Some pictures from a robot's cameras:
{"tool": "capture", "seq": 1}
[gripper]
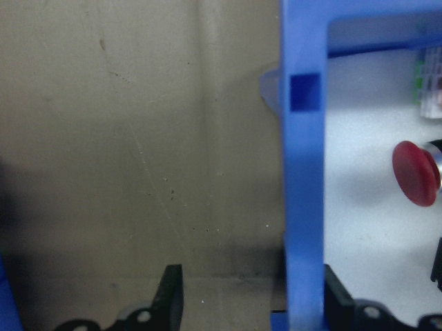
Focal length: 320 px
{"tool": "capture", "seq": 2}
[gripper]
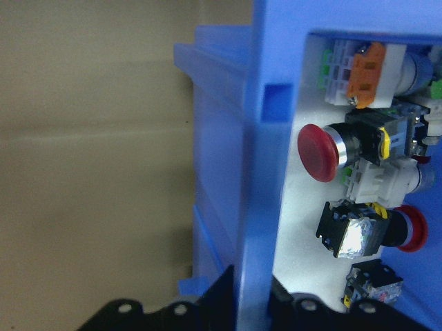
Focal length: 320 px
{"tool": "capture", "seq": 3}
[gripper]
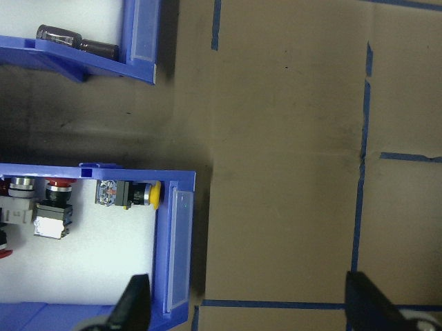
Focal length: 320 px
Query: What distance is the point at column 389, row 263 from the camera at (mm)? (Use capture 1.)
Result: roughly 231 mm
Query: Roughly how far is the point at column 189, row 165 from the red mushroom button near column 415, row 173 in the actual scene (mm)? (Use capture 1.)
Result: roughly 147 mm
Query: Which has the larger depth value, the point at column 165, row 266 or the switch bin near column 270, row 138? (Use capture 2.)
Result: the point at column 165, row 266
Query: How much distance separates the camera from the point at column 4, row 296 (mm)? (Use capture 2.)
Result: roughly 291 mm
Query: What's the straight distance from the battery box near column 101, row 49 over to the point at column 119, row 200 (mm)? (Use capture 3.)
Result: roughly 199 mm
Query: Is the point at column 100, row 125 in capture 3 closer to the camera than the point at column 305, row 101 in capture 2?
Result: nope
